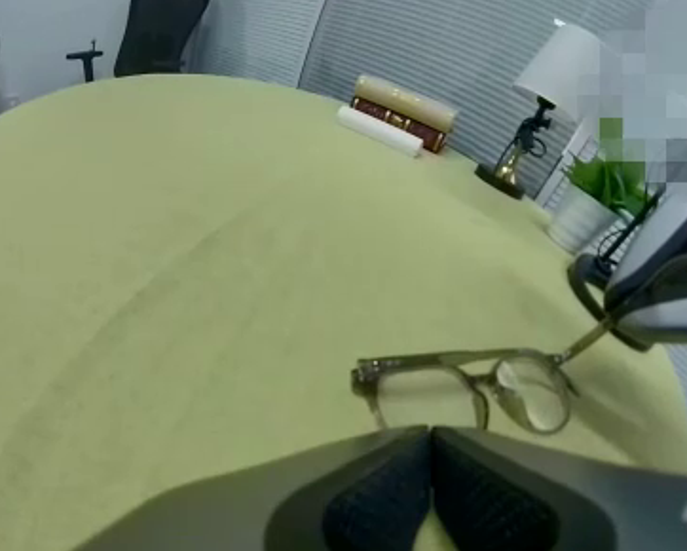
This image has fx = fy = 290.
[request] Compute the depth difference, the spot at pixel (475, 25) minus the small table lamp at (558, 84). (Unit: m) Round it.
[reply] by 0.27m
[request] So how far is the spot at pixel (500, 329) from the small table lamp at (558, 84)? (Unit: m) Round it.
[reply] They're about 0.53m apart.
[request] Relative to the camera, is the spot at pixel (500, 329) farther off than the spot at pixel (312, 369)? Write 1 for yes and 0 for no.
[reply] 1
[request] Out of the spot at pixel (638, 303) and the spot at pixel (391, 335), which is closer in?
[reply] the spot at pixel (638, 303)
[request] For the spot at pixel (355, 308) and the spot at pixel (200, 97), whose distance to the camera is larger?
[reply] Farther: the spot at pixel (200, 97)
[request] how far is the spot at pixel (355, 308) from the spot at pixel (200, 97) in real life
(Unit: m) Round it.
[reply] Straight line: 0.46m.
